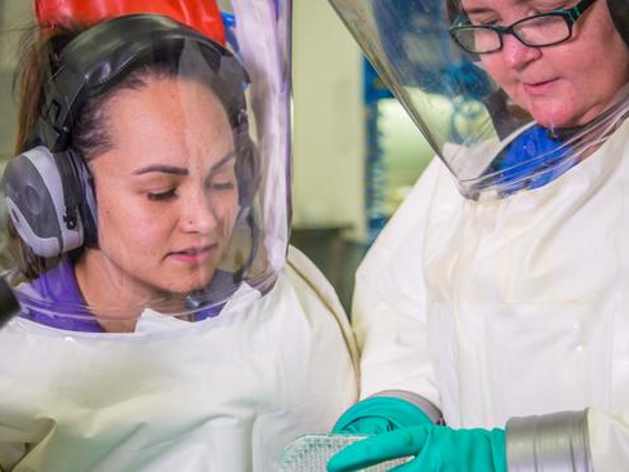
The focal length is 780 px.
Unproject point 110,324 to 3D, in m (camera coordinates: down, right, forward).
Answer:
(0.10, -0.24, 0.91)

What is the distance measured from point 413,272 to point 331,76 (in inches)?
92.2

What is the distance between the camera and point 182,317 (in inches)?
36.8

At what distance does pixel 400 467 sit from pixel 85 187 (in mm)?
452

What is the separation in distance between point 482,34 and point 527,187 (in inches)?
7.5

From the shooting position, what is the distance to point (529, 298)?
2.97ft

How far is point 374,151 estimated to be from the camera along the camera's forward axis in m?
3.24

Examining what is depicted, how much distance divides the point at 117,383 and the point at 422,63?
0.55 m

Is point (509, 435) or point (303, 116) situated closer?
point (509, 435)

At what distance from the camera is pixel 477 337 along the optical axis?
95 centimetres

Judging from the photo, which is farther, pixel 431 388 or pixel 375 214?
pixel 375 214

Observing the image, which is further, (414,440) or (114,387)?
(114,387)

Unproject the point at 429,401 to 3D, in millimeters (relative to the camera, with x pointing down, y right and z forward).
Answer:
(227, 158, 1068)

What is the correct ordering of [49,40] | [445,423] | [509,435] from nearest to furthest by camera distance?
[509,435] < [49,40] < [445,423]

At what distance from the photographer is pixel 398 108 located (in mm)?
3153

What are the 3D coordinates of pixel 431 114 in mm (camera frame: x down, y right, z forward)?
(-158, 151, 1009)

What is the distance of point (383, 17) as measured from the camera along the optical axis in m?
1.00

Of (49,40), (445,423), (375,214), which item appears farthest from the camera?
(375,214)

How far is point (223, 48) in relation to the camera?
923 mm

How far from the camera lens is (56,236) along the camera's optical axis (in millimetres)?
865

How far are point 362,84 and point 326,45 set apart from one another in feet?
0.85

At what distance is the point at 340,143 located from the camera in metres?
3.39

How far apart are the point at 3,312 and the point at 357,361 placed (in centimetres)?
69
